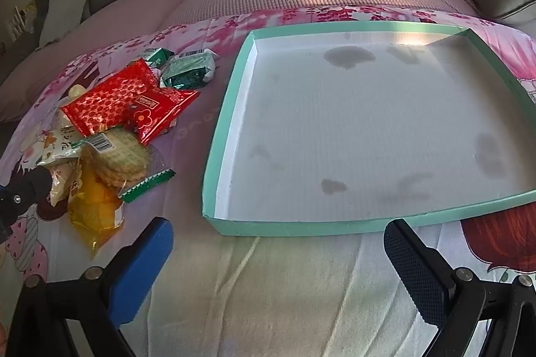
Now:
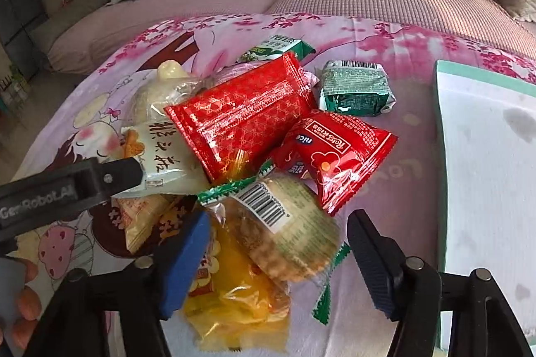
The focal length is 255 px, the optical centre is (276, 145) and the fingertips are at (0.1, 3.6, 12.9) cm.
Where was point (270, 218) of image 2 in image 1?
[100, 148]
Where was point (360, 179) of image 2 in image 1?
[165, 122]
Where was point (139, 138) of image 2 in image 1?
[54, 135]
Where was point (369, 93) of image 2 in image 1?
[189, 70]
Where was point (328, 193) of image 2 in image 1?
[143, 134]
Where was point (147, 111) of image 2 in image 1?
[61, 122]
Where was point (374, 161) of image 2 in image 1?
[177, 110]
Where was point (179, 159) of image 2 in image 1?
[76, 141]
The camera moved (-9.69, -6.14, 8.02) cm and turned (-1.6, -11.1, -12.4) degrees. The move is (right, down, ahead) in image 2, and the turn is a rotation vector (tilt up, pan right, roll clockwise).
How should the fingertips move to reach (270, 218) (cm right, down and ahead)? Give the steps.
Match in image 1: (100, 148)
Lens distortion: too large to triangulate
Estimated depth ≈ 11.0 cm
Right of the camera ≈ -0.3 cm
Down from the camera ≈ 3.3 cm
From the fingertips = (right, down, depth) − fingertips = (-0.3, 3.3, 11.0) − (0.1, 3.6, 12.9) = (-0.4, -0.3, -1.9) cm
Between the fingers? yes
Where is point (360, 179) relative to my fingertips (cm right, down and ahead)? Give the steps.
Match in image 1: (165, 122)
Lens distortion: too large to triangulate
Estimated depth ≈ 14.0 cm
Right of the camera ≈ 4.8 cm
Down from the camera ≈ 2.0 cm
From the fingertips = (right, down, depth) − fingertips = (4.8, 2.0, 14.0) − (0.1, 3.6, 12.9) = (4.7, -1.6, 1.1) cm
Between the fingers? maybe
